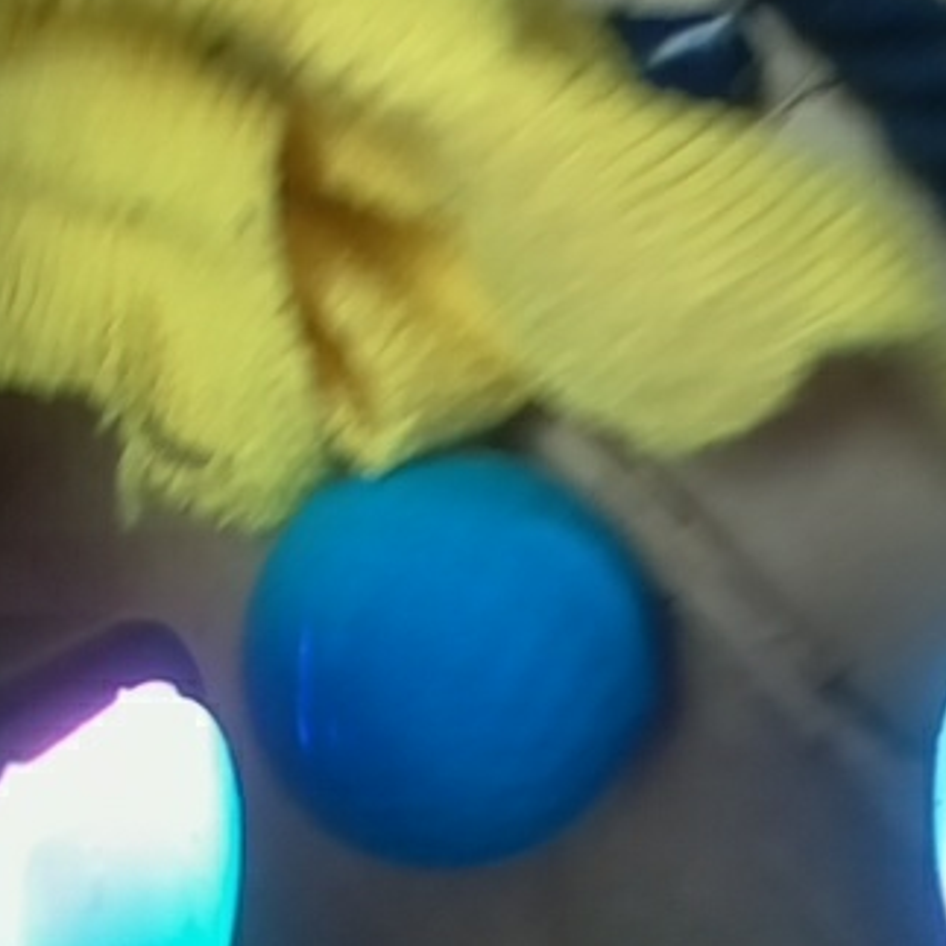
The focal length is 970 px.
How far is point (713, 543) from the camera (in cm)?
12.0
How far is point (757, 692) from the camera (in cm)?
11.7
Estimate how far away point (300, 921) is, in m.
0.131
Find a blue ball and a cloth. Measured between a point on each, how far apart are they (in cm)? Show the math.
Blue ball: pixel (455, 651), depth ≈ 8.4 cm
Cloth: pixel (180, 109), depth ≈ 8.6 cm
Offset across the image ≈ 5.4 cm
Depth offset = 8.6 - 8.4 = 0.2 cm
Straight-line distance = sqrt(offset across the image^2 + depth offset^2) = sqrt(5.4^2 + 0.2^2) = 5.4 cm
